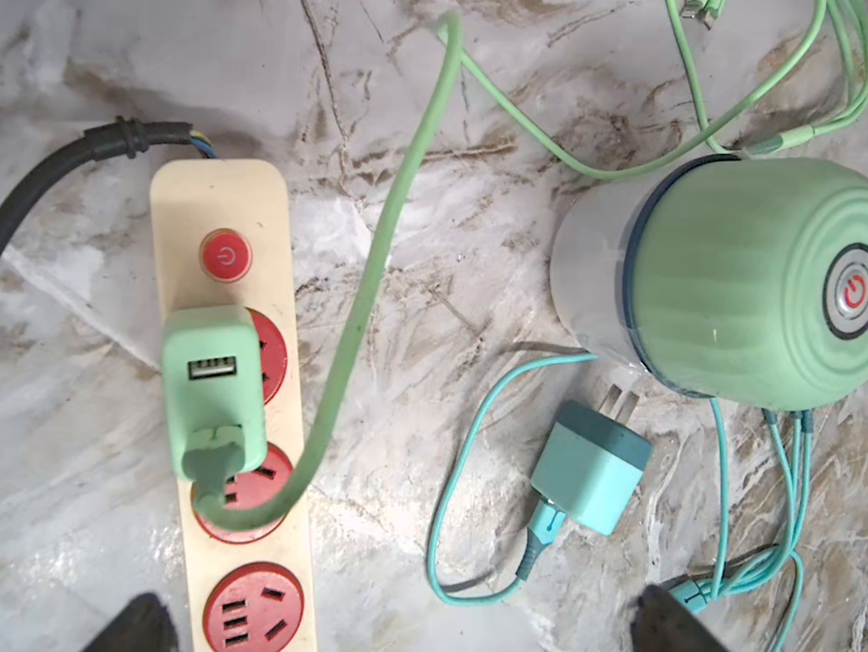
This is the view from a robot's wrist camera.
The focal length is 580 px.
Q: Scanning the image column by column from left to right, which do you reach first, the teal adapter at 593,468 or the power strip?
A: the power strip
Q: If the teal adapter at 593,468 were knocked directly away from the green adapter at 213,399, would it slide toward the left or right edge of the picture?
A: right
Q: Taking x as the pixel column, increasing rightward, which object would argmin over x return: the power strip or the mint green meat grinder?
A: the power strip
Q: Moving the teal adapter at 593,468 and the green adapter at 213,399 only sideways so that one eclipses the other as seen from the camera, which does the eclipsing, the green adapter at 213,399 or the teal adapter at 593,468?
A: the green adapter
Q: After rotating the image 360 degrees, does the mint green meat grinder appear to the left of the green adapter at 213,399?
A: no
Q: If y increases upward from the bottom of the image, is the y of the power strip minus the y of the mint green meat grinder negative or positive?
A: negative
